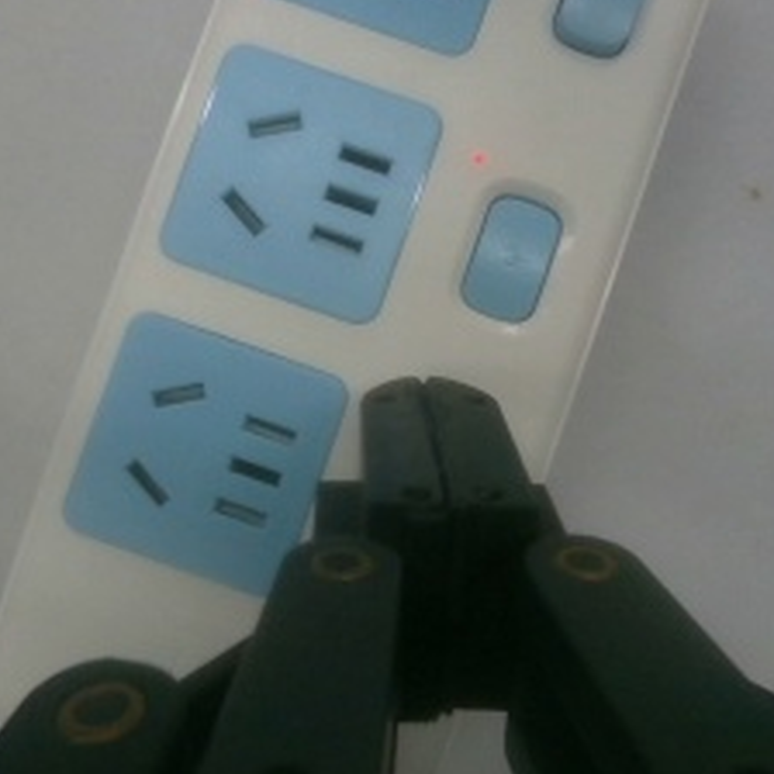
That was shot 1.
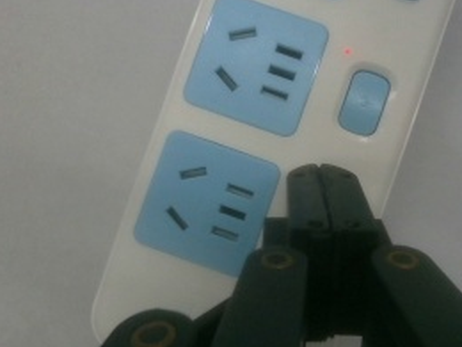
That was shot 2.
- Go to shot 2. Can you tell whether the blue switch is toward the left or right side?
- right
